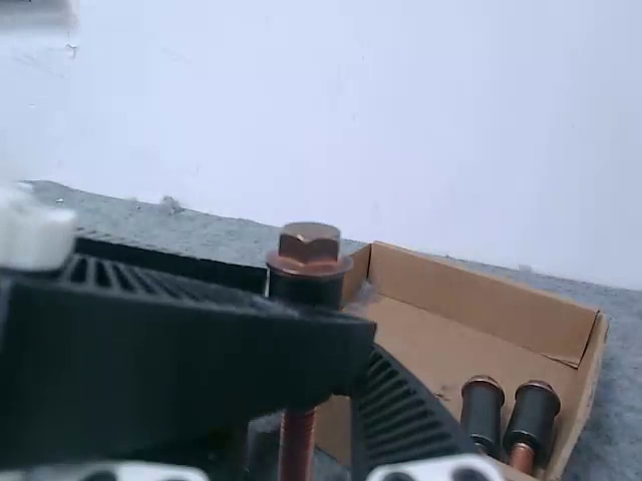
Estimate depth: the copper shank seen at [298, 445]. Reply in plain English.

The copper shank seen at [298, 445] appears at a camera distance of 124 millimeters.

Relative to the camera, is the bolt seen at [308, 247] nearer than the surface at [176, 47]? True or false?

true

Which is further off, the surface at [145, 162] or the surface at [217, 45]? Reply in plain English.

Out of the surface at [145, 162] and the surface at [217, 45], the one further from the camera is the surface at [145, 162].

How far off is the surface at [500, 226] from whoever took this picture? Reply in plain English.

The distance between the lens and the surface at [500, 226] is 433 millimeters.

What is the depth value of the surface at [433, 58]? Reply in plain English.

Measured from the camera, the surface at [433, 58] is 407 millimeters away.

